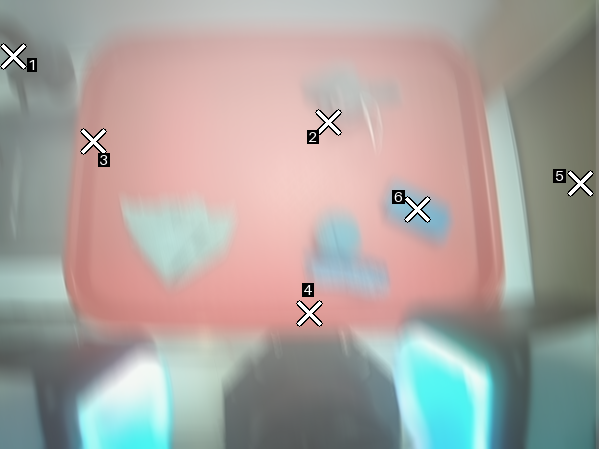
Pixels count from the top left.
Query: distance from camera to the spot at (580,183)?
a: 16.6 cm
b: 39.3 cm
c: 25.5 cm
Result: c
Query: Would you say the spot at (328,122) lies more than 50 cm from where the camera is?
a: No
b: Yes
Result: a
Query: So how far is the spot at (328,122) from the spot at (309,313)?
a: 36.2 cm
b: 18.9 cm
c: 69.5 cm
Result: b
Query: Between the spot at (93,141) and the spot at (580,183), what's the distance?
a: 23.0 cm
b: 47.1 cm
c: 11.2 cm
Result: b
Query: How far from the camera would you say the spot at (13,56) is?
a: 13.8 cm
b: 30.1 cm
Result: b
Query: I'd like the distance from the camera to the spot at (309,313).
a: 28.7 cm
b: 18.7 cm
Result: a
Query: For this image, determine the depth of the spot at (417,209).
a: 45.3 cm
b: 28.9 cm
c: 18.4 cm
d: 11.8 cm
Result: b
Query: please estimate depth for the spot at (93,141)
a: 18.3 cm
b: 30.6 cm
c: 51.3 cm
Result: b
